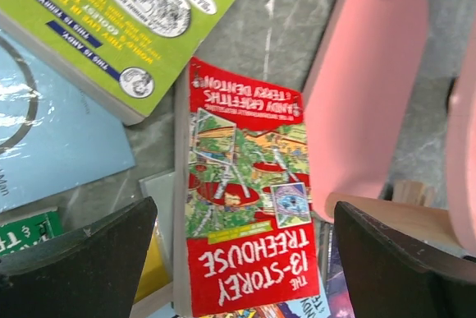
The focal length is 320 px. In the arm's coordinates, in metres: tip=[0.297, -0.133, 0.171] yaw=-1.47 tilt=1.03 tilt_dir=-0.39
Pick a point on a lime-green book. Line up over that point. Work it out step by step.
Lime-green book: at (121, 30)
Going straight down, the gripper lands at: (146, 186)
Gap right in the picture ≈ -0.026 m
Gap up in the picture ≈ 0.107 m
Picture right, in the arm's axes = (cos(yaw), sin(yaw)) = (cos(-1.47), sin(-1.47)) = (0.101, -0.995)
Picture up, in the arm's axes = (-sin(yaw), cos(yaw)) = (0.995, 0.101)
Move = gap right × picture right + gap up × picture up = -0.026 × (0.101, -0.995) + 0.107 × (0.995, 0.101) = (0.104, 0.037) m
Target = tip + move = (0.297, -0.133) + (0.104, 0.037) = (0.401, -0.096) m
Distance to move = √(0.104² + 0.037²) = 0.110 m
Lined up already (within 0.02 m)? 0.110 ≥ 0.02, so no
